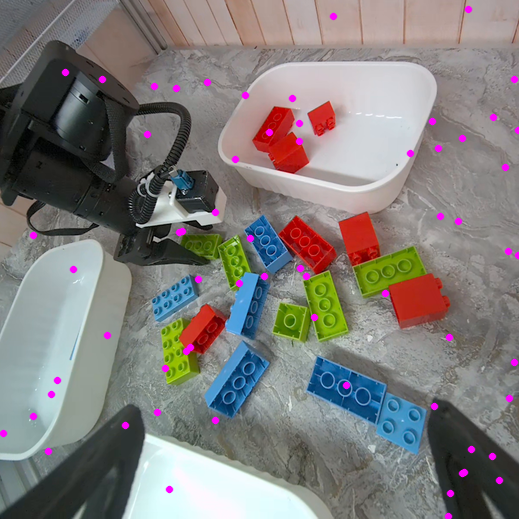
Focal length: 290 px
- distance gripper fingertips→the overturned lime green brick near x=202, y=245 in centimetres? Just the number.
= 32.3
